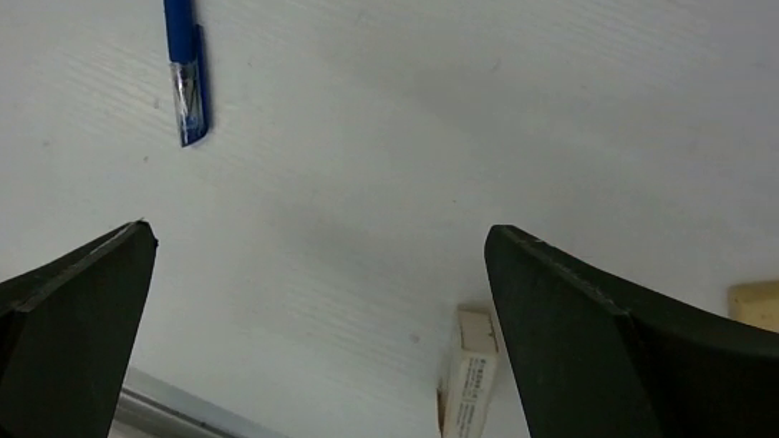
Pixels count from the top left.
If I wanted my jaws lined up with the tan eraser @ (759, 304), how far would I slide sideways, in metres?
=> 0.173 metres to the right
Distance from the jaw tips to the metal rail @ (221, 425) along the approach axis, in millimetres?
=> 10 millimetres
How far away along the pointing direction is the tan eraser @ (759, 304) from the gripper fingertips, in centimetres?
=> 1.9 centimetres
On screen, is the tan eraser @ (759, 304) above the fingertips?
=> no
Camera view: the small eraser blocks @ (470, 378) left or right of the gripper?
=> right
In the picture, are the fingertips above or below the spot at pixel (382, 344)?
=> above
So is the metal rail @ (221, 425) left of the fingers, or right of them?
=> left
